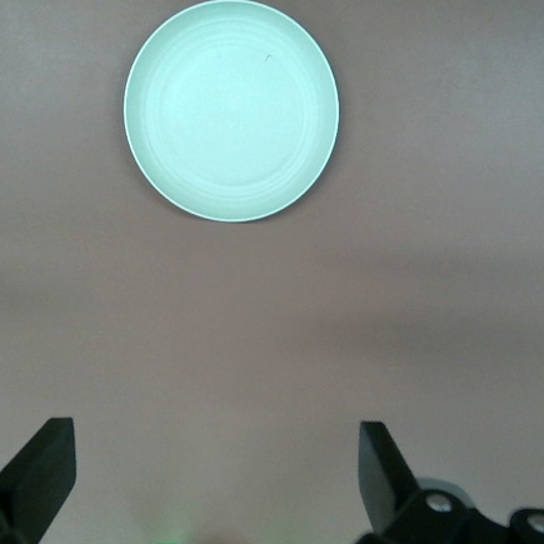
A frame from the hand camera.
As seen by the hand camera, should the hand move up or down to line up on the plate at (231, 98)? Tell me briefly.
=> Move the hand up.
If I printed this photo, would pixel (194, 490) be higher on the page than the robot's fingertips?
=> No.
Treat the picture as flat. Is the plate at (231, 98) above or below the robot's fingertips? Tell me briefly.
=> In the picture, the plate at (231, 98) is above the robot's fingertips.
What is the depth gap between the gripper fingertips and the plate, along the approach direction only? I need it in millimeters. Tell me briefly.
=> 385 millimetres.
